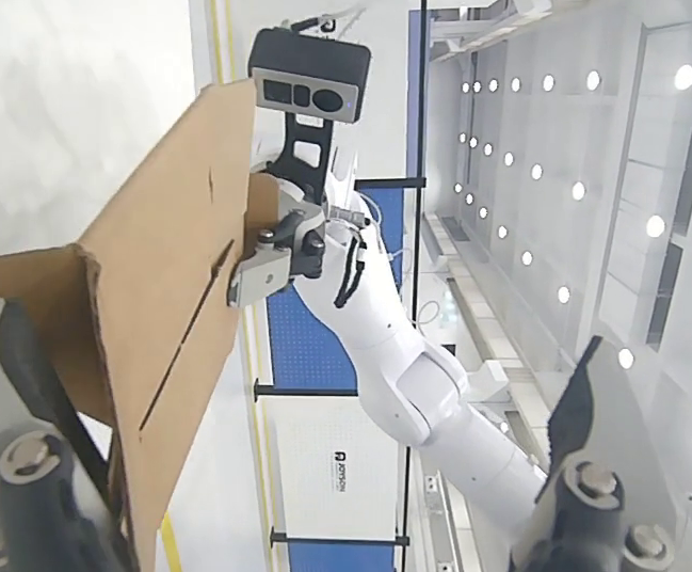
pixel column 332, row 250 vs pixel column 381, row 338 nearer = pixel column 332, row 250
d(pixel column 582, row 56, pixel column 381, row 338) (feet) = 21.2
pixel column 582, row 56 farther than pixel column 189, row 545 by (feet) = 12.0
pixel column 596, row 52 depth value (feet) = 18.4
